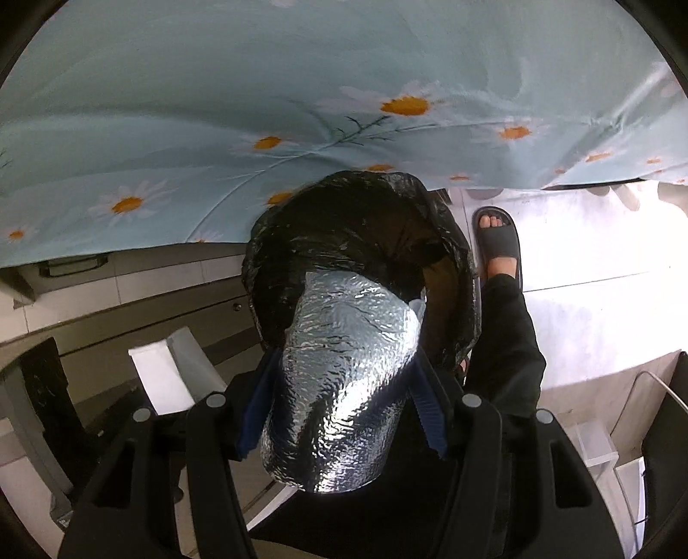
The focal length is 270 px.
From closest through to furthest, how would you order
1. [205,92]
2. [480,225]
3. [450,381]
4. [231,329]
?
[205,92]
[450,381]
[480,225]
[231,329]

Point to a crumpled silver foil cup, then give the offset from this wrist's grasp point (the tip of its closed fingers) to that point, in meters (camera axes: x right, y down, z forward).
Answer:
(344,365), offset (0.000, -0.010, -0.043)

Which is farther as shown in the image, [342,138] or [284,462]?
[342,138]

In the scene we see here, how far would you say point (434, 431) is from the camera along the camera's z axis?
6.9 centimetres

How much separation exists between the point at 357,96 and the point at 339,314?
85 mm

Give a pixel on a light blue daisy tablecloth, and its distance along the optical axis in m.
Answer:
[301,86], 0.072 m

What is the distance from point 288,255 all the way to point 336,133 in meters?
0.211

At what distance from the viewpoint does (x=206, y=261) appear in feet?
2.627

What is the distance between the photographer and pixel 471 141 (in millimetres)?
132

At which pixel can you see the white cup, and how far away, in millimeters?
(164, 373), 123 millimeters

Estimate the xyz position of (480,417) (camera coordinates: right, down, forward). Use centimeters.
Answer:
(4.1, 3.9, 6.3)

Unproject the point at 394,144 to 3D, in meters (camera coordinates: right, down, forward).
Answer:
(0.034, -0.087, 0.145)

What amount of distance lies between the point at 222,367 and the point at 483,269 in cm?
88.7

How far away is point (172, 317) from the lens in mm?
673

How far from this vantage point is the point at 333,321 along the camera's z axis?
0.305 ft

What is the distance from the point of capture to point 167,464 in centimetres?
5.3

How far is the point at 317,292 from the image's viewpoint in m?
0.102

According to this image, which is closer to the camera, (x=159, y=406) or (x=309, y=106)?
(x=309, y=106)

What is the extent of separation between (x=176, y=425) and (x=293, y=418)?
4.1cm

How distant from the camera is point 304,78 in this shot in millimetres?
67
